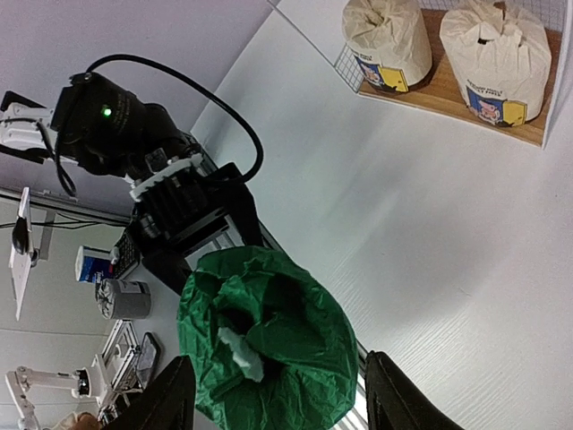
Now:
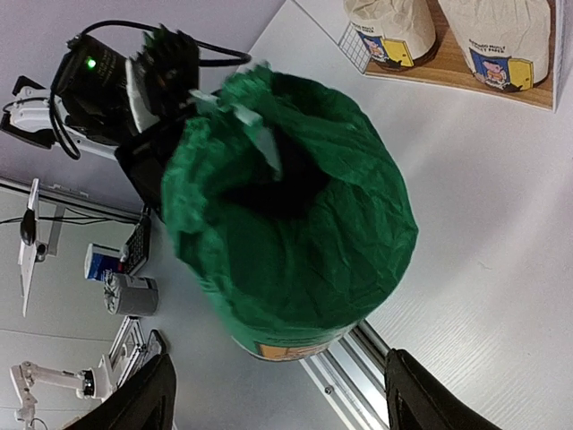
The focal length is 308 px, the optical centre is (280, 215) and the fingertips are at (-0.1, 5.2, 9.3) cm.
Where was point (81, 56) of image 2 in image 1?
[92, 100]
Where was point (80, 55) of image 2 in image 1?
[90, 97]
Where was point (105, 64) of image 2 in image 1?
[120, 112]
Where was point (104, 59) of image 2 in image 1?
[119, 106]
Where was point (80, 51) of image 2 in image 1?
[89, 91]
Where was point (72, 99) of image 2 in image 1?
[83, 147]
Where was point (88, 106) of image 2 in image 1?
[96, 151]
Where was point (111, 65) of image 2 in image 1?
[126, 112]
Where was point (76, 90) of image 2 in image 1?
[89, 140]
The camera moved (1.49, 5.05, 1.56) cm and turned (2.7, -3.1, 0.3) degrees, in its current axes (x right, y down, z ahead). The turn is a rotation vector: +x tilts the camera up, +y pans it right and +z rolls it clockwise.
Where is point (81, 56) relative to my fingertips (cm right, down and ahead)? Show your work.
Match in image 1: (92, 100)
Lens distortion: too large to triangulate
Estimated depth ≈ 17.9 cm
Right of the camera ≈ -15.2 cm
Down from the camera ≈ -12.1 cm
Offset = (right, down, depth) - fingertips = (-15.2, -12.1, 17.9) - (-0.1, 5.2, 9.3) = (-15.1, -17.3, 8.6) cm
Between the fingers? no
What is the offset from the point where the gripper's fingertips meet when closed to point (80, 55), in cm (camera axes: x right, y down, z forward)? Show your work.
Match in image 1: (90, 97)
Lens distortion: too large to triangulate
Estimated depth ≈ 17.9 cm
Right of the camera ≈ -15.3 cm
Down from the camera ≈ -12.2 cm
Offset = (right, down, depth) - fingertips = (-15.3, -12.2, 17.9) - (-0.1, 5.2, 9.3) = (-15.2, -17.4, 8.6) cm
Between the fingers? no
